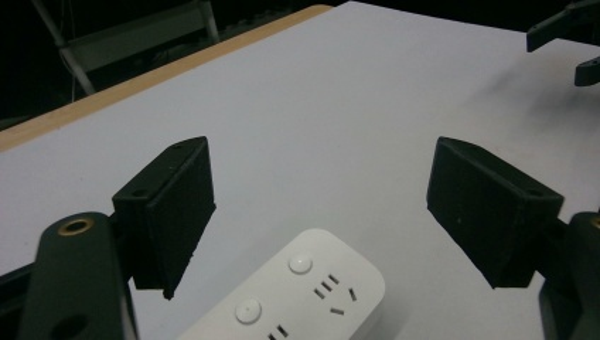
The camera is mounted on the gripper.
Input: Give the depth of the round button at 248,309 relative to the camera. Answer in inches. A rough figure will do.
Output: Around 7in.
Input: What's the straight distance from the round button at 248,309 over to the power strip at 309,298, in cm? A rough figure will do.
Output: It's about 4cm.
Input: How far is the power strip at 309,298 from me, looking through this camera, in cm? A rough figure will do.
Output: Depth: 18cm.
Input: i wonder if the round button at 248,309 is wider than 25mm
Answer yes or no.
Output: No
